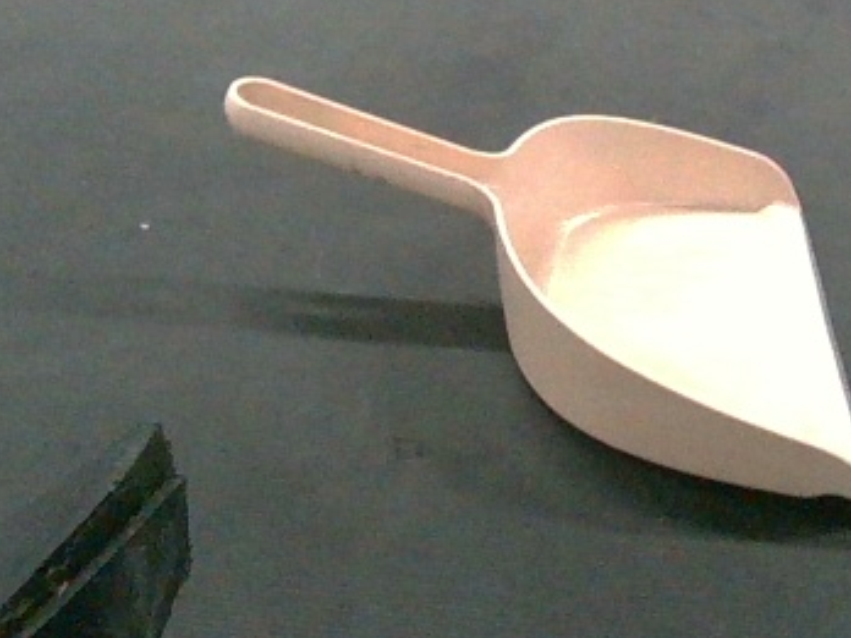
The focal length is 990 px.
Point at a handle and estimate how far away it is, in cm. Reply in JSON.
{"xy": [287, 118], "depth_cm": 40.7}
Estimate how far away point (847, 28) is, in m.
0.87
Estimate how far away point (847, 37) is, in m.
0.85
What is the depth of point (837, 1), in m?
0.94
